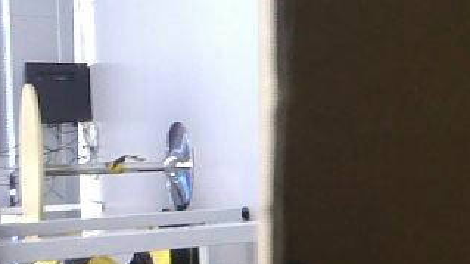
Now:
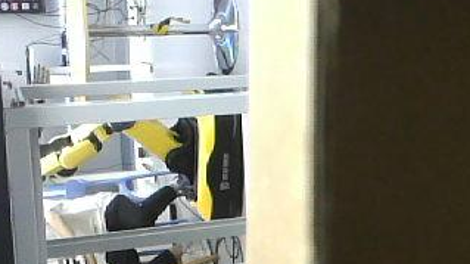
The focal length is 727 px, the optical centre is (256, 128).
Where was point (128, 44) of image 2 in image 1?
[79, 183]
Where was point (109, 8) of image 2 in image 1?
[60, 148]
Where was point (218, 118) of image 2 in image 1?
[174, 253]
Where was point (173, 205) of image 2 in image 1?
out of view
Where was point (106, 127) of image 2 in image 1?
out of view
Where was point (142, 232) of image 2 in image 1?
out of view
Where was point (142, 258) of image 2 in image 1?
out of view
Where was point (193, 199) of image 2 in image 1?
out of view
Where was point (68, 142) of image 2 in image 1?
out of view
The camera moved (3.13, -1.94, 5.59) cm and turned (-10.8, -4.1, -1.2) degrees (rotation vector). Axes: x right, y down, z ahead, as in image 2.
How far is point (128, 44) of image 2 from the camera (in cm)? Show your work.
In image 1: (79, 183)
Lens distortion: small
Without the rotation = (79, 183) rotated by (10.8, 4.1, 1.2) degrees = (133, 43)
Disparity in x = 133 - 128 = 5 px, too small to triangulate
Estimated depth: about 562.1 cm
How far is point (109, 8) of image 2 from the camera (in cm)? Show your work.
In image 1: (60, 148)
Lens distortion: small
Without the rotation = (60, 148) rotated by (10.8, 4.1, 1.2) degrees = (114, 7)
Disparity in x = 114 - 109 = 5 px, too small to triangulate
Estimated depth: about 557.0 cm
